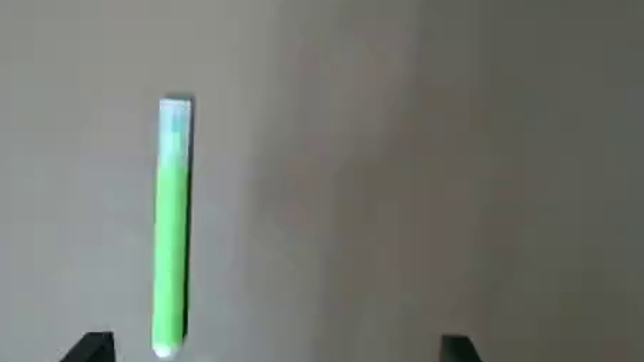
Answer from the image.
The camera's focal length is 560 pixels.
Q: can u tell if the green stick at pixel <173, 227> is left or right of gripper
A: Left!
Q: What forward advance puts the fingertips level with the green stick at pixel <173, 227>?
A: 5.0in or so.
